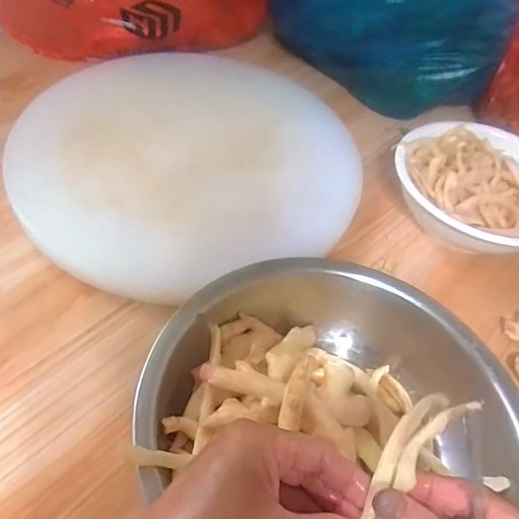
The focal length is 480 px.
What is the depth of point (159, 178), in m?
0.59
